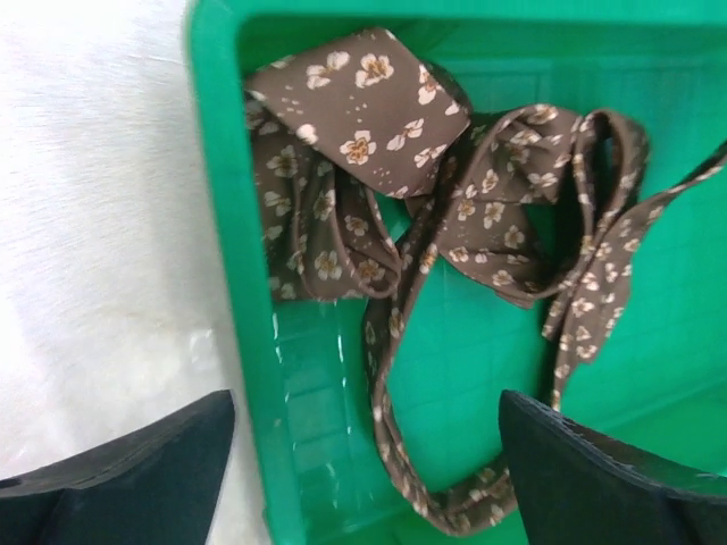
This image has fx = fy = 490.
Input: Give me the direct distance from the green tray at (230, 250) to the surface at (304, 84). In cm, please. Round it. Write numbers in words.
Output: Five centimetres.
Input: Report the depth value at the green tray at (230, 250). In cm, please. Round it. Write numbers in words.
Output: Thirteen centimetres.
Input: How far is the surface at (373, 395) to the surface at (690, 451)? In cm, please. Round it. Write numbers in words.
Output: Twenty-two centimetres.
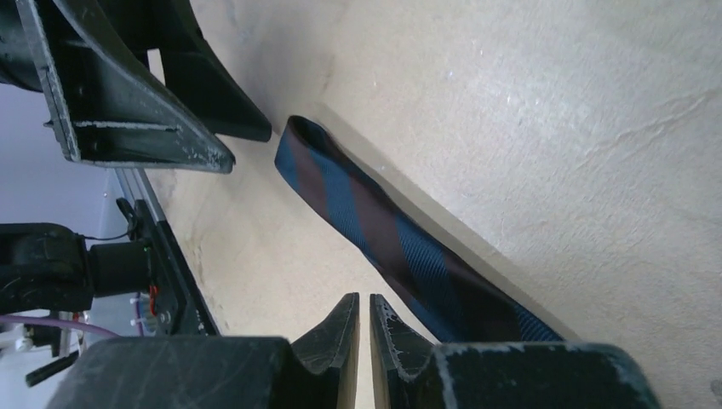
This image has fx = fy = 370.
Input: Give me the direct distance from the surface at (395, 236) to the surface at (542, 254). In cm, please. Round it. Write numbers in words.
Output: Six centimetres.
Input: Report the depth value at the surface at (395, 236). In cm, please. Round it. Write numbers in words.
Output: Seventeen centimetres.
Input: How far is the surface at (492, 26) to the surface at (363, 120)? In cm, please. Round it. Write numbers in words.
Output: Eight centimetres.
